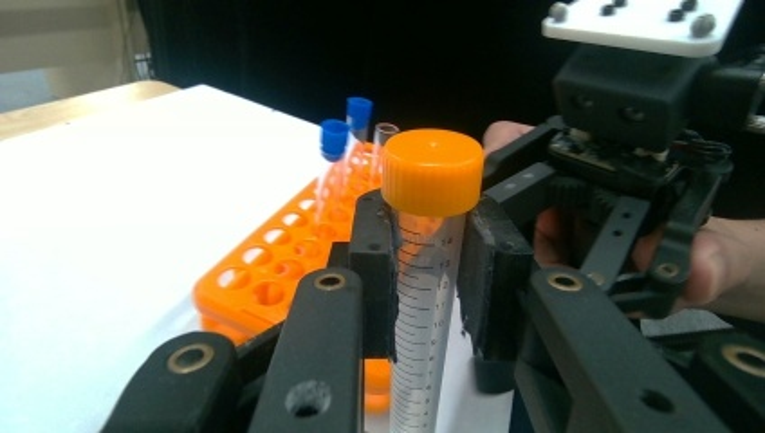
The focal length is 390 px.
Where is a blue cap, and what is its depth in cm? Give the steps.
Position in the image: (332, 127)
Endpoints: (335, 119), (335, 159)
Apparent size = 159 - 119 = 40 px
Real size ≈ 2.2 cm
Depth = focal length * real size / apparent size = 390 * 2.2 / 40 = 21.5 cm
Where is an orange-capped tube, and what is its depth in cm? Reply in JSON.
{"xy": [432, 157], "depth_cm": 8.0}
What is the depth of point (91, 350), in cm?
22.3
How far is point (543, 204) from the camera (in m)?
0.18
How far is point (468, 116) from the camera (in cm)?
102.2
